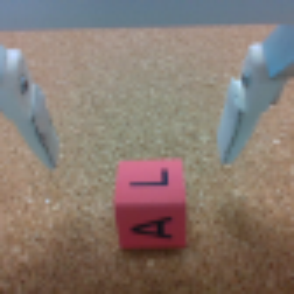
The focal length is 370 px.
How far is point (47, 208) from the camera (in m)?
0.226
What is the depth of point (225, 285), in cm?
18.0
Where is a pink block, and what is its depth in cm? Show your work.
Pixel: (148, 201)
Endpoints: (150, 162), (150, 246)
Size in pixels = 246 − 162 = 84 px
Real size ≈ 4.4 cm
Depth = focal length × real size / size in pixels = 370 × 4.4 / 84 = 19.4 cm
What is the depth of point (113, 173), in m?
0.246
